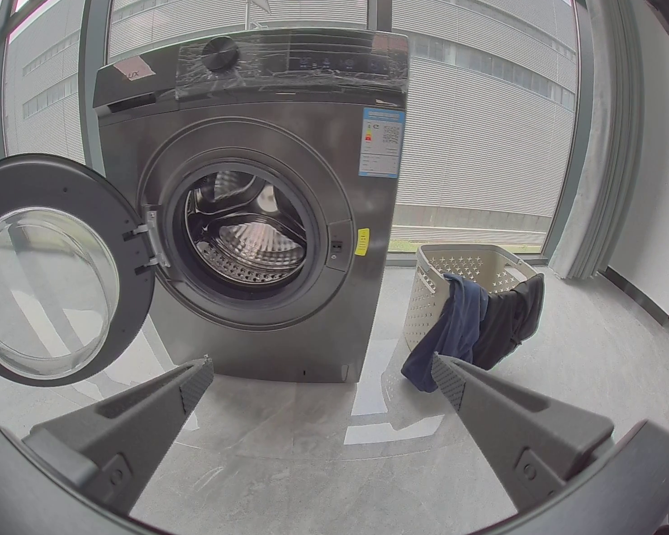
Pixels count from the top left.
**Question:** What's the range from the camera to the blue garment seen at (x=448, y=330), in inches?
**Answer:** Approx. 21.3 in

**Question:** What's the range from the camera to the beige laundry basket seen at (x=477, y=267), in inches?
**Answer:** Approx. 32.6 in

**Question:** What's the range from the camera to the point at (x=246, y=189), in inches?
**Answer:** Approx. 16.1 in

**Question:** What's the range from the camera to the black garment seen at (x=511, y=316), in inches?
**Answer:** Approx. 23.0 in

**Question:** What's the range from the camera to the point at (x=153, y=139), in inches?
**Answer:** Approx. 12.1 in

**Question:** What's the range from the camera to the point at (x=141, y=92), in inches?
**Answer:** Approx. 9.9 in

